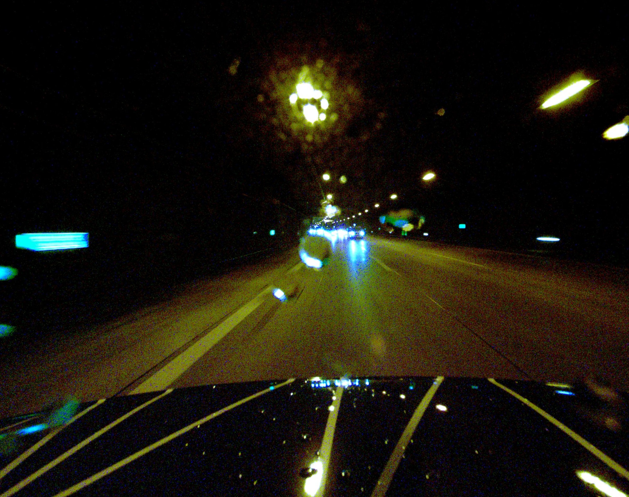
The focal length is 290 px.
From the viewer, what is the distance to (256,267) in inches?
552

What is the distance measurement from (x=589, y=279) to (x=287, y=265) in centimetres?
1134

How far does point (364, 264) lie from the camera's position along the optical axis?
1309 centimetres

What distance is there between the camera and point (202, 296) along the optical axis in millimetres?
8232

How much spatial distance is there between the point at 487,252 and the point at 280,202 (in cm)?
1674

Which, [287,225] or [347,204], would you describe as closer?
[287,225]

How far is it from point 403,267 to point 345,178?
9641 mm

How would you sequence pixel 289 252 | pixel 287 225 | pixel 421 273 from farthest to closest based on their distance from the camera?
pixel 287 225
pixel 289 252
pixel 421 273

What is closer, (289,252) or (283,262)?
(283,262)

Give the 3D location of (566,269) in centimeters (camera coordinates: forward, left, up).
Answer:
(896, -855, -74)

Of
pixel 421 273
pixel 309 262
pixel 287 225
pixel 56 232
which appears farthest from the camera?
pixel 287 225

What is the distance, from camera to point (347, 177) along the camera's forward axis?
62.5ft

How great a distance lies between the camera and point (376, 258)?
15.4 metres

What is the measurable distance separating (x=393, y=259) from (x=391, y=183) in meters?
8.37

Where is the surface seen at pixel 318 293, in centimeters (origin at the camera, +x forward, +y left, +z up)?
(770, -15, -119)

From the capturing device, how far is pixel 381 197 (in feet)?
101

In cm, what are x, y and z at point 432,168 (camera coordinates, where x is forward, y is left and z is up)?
(1514, -658, 444)

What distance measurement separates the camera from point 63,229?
20.8 feet

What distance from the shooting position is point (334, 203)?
3875 centimetres

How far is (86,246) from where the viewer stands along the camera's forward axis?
22.7 feet

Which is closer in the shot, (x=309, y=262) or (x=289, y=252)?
(x=309, y=262)

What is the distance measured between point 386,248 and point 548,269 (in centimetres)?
1337

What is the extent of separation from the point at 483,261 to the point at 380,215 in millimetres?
51695
